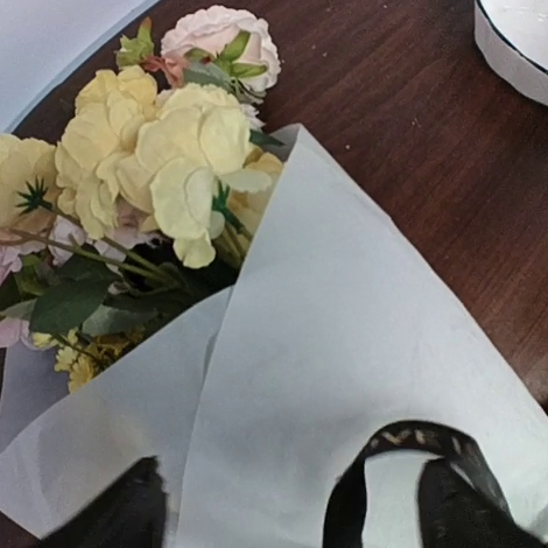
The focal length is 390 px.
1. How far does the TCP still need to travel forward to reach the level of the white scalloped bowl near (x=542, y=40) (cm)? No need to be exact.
24 centimeters.
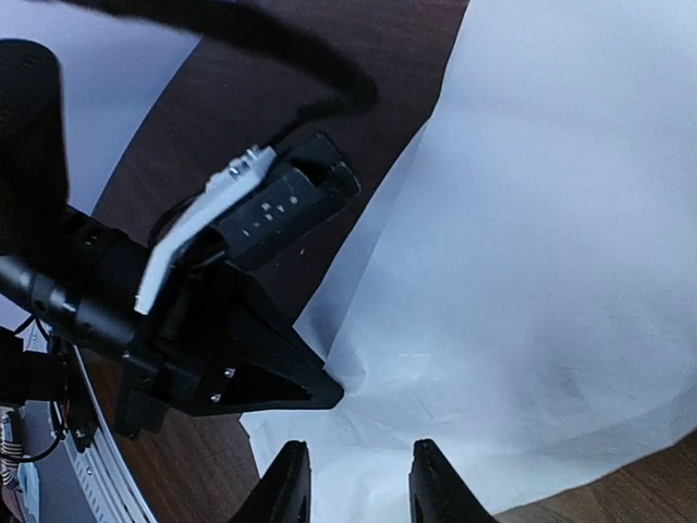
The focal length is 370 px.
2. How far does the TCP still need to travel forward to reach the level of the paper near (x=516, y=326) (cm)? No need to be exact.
8 centimeters.
